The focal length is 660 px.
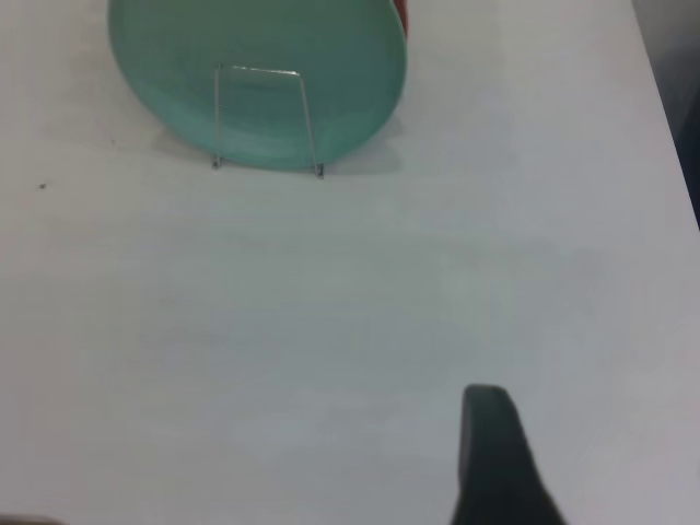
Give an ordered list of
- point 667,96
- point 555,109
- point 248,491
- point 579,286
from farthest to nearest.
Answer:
point 667,96
point 555,109
point 579,286
point 248,491

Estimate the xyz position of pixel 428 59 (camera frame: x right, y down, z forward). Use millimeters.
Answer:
(77, -192, 614)

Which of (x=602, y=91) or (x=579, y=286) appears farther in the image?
(x=602, y=91)

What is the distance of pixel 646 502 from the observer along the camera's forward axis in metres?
0.418

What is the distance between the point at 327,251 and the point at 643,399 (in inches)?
9.54

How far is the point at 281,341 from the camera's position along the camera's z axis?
461 mm

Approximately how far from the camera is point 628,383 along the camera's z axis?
459 millimetres

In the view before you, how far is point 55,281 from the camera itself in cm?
47.7

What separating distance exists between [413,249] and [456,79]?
0.190 m

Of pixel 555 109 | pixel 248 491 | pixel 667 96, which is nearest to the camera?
pixel 248 491

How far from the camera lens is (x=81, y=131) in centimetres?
54.8

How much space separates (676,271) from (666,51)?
1.273 feet

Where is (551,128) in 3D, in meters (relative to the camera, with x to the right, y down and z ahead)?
(0.179, -0.121, 0.577)

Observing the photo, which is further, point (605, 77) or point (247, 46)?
point (605, 77)

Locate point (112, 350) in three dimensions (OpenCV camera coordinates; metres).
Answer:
(-0.156, 0.056, 0.452)

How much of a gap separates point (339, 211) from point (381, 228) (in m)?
0.035

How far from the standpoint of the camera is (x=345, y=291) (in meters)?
0.484

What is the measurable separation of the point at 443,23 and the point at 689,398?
0.397 meters

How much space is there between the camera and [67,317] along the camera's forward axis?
1.517ft

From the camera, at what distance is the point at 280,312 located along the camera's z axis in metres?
0.473

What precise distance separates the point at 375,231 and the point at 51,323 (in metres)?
0.240

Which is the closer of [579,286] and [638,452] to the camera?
[638,452]

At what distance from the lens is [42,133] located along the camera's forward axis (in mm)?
545
